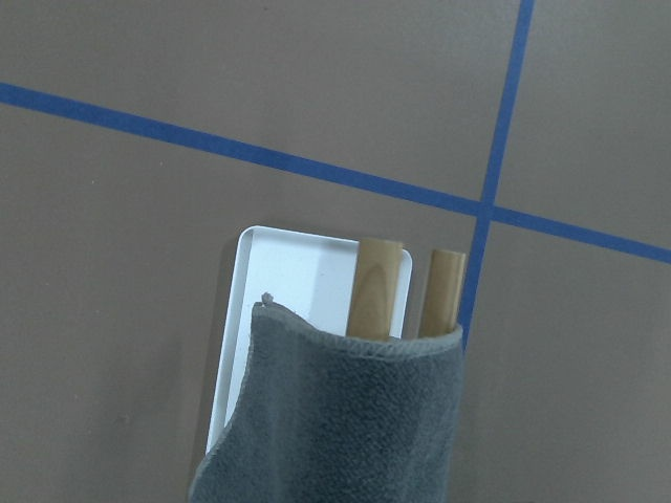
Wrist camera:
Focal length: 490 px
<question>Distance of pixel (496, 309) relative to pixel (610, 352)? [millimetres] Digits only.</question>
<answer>104</answer>
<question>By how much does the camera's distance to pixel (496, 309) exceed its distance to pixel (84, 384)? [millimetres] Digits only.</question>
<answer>68</answer>
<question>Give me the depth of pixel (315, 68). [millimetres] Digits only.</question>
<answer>283</answer>
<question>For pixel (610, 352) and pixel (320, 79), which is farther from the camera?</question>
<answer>pixel (610, 352)</answer>
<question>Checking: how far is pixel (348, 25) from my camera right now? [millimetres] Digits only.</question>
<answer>287</answer>
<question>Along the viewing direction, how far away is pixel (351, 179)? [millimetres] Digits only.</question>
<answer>293</answer>
